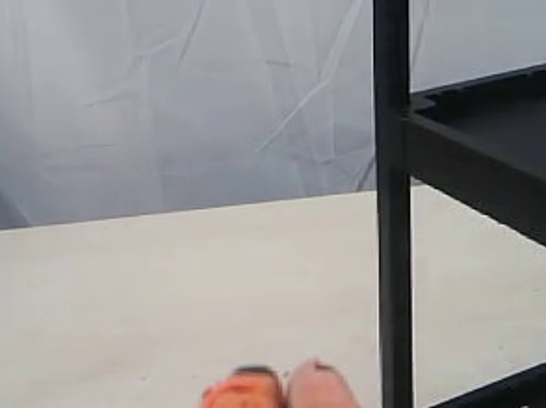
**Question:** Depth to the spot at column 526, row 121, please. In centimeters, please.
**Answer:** 33.6 cm

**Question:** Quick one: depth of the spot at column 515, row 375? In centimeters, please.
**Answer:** 48.6 cm

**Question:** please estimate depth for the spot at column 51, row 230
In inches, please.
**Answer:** 28.4 in

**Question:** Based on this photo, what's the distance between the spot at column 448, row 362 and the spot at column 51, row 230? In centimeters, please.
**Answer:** 34.4 cm

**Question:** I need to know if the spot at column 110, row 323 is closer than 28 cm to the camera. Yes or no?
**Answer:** no

